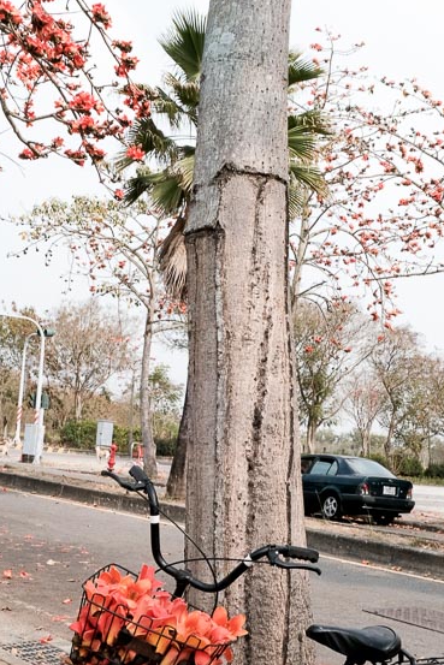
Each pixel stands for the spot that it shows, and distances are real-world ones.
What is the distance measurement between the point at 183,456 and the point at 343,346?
26702 mm

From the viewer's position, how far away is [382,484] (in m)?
20.1

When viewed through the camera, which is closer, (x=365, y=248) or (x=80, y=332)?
(x=365, y=248)

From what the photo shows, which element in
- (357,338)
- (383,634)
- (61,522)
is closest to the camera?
(383,634)

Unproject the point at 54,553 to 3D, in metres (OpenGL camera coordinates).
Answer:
(-1.96, -2.59, -11.41)

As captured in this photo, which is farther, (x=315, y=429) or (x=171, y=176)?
(x=315, y=429)

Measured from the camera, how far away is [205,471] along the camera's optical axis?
316cm

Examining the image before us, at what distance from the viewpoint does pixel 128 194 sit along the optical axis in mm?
18671

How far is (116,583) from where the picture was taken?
265cm

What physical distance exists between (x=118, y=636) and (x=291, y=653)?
758mm

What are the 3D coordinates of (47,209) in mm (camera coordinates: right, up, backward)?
(-4720, 3295, -27138)

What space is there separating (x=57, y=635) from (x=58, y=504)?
11.8 metres

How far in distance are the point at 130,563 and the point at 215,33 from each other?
28.1 feet

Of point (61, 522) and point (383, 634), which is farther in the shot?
point (61, 522)

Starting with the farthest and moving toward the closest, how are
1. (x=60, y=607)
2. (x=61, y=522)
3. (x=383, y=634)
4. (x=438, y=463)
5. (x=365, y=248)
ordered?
1. (x=438, y=463)
2. (x=365, y=248)
3. (x=61, y=522)
4. (x=60, y=607)
5. (x=383, y=634)

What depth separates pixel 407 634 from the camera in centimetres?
782

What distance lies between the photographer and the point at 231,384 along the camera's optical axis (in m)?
3.16

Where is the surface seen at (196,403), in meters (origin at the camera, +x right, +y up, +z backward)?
(-0.08, -0.23, -3.20)

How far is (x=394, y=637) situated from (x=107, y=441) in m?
34.7

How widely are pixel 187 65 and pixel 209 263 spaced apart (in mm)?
14493

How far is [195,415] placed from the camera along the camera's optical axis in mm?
3204

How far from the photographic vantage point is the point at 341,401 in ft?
185

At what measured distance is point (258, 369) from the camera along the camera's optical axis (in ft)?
10.4
